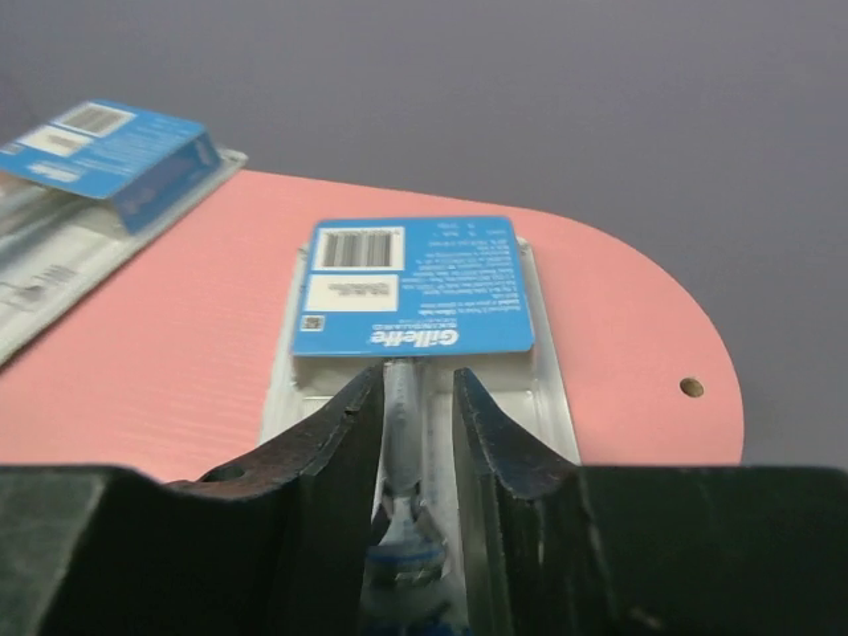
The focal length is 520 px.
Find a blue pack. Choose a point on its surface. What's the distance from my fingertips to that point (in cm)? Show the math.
Where the fingertips would meet: at (415, 380), depth ≈ 14.9 cm
Blue pack: at (395, 288), depth ≈ 18.2 cm
Ahead = object depth − fingertip depth = 18.2 − 14.9 = 3.3 cm
Right of the fingertips ≈ -0.8 cm
Down from the fingertips ≈ -2.8 cm
Total distance = √(ahead² + right² + down²) = √(3.3² + (-0.8)² + (-2.8)²) = 4.4 cm
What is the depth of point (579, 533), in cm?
3.1
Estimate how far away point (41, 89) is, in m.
0.513
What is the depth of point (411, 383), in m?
0.164
